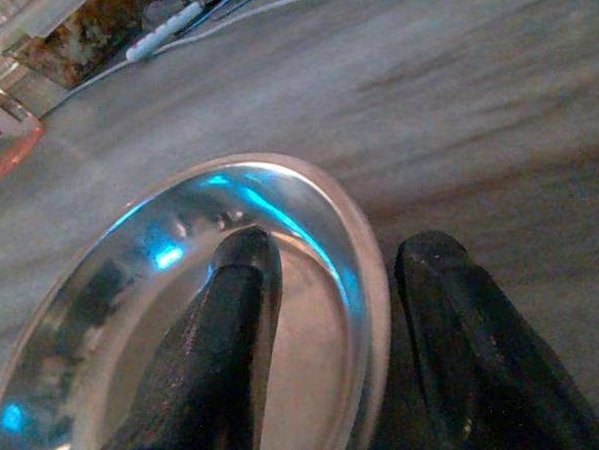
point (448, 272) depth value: 8.0 cm.
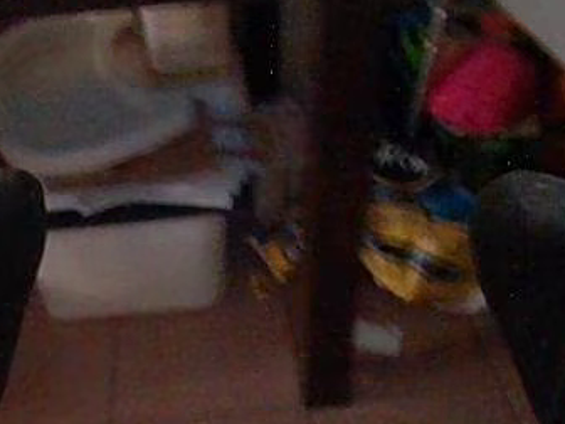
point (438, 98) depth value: 101.7 cm.
